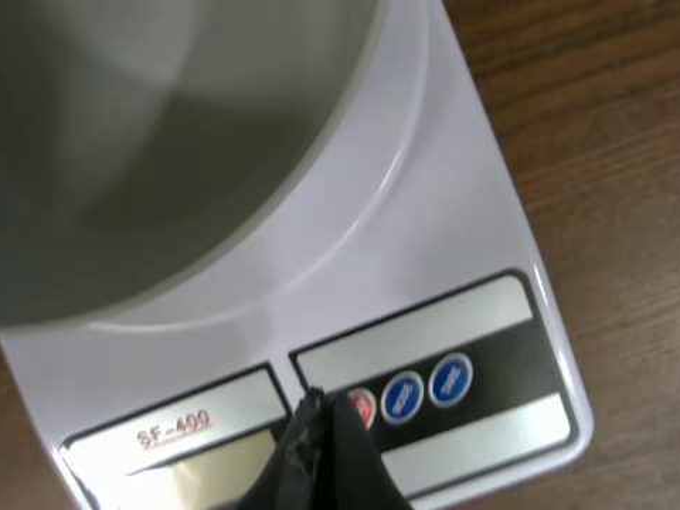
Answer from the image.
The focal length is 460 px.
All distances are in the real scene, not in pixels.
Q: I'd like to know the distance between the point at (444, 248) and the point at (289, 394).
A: 5.9 centimetres
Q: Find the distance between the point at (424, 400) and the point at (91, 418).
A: 9.6 centimetres
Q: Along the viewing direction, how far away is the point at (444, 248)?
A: 12.4 centimetres
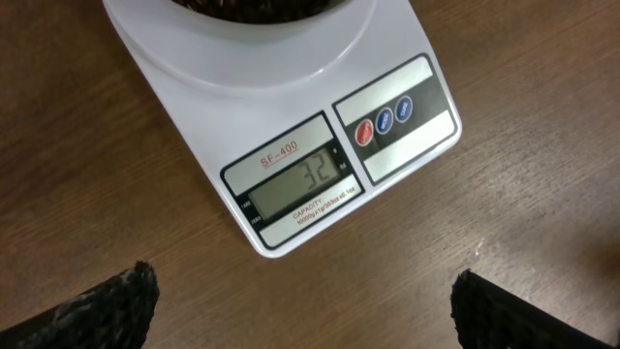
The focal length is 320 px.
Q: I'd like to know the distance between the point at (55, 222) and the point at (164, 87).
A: 10.0 centimetres
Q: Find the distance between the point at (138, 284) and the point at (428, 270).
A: 19.0 centimetres
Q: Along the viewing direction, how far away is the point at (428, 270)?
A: 21.9 centimetres
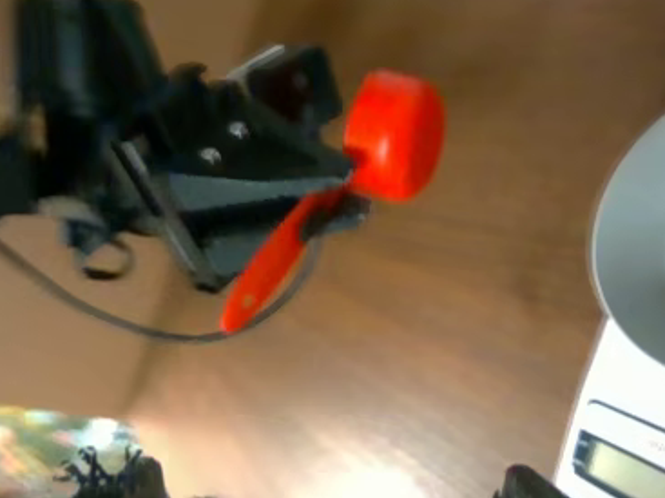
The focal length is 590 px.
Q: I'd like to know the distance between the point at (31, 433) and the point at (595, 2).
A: 267.5 centimetres
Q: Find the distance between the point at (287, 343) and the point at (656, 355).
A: 41.8 centimetres
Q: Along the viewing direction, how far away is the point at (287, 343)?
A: 59.8 centimetres
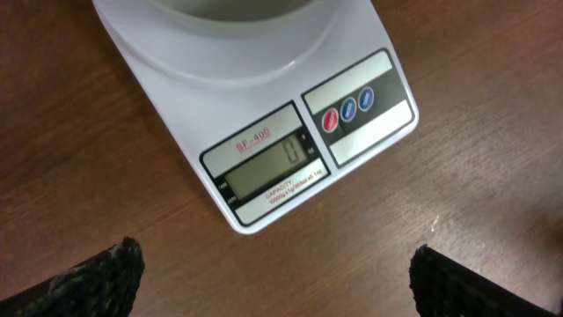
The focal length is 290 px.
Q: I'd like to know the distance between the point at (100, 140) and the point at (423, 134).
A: 23.0 centimetres
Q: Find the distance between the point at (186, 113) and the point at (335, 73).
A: 9.7 centimetres
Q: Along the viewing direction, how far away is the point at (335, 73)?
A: 18.4 centimetres
